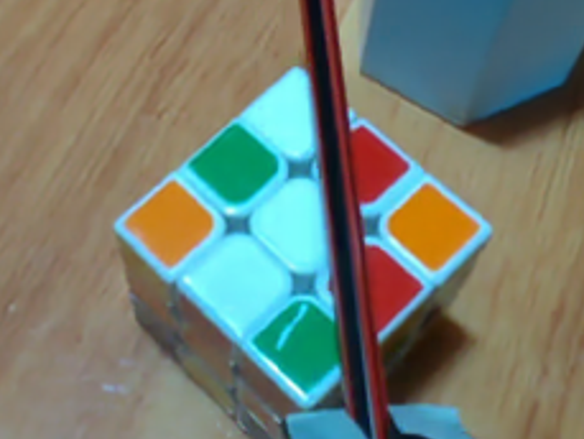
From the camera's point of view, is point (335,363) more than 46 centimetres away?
no

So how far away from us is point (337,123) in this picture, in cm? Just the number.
20.2

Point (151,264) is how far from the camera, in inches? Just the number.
9.1

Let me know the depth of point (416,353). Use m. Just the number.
0.284

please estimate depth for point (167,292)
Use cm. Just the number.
23.5

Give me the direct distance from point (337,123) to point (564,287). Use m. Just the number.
0.114

